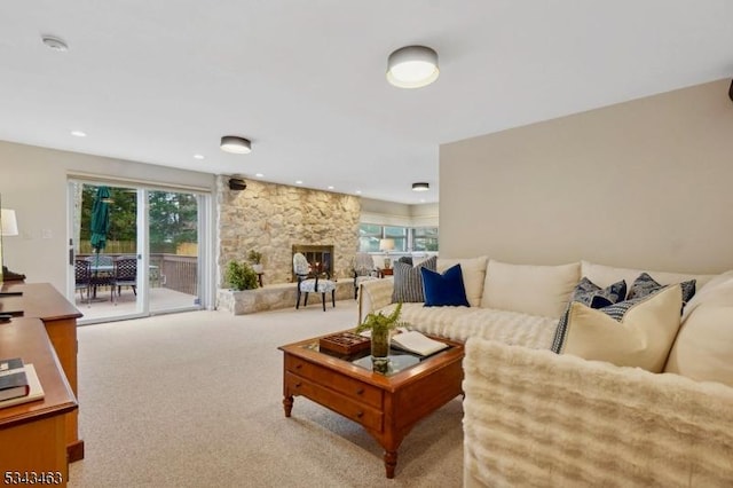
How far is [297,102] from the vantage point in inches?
109

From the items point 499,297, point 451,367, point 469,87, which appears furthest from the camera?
point 499,297

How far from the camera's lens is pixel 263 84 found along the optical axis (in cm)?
246

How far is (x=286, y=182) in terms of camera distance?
624 centimetres

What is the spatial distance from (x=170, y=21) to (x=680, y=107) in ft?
11.0

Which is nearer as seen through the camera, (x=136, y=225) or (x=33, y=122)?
(x=33, y=122)

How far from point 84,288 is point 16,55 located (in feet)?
14.9

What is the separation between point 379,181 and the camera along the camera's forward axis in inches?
242

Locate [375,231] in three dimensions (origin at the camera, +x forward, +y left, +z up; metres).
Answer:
(8.86, -0.22, 0.30)

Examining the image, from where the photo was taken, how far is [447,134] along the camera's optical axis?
3.60 metres

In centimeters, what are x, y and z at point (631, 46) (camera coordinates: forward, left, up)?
(198, -149, 111)

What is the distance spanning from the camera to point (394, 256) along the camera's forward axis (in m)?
8.78

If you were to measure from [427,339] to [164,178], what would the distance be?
457 cm

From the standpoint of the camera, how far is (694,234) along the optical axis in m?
2.52

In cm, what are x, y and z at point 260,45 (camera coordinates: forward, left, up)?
(198, 59, 111)

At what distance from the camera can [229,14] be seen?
5.62ft

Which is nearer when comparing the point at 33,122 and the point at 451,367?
the point at 451,367

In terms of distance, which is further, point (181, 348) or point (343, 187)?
point (343, 187)

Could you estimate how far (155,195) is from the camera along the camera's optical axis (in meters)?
5.11

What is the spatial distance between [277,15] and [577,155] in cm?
264

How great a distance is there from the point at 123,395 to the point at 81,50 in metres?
2.24

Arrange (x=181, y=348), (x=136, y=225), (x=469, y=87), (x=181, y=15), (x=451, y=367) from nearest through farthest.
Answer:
(x=181, y=15)
(x=451, y=367)
(x=469, y=87)
(x=181, y=348)
(x=136, y=225)

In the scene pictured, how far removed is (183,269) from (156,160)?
1765 mm
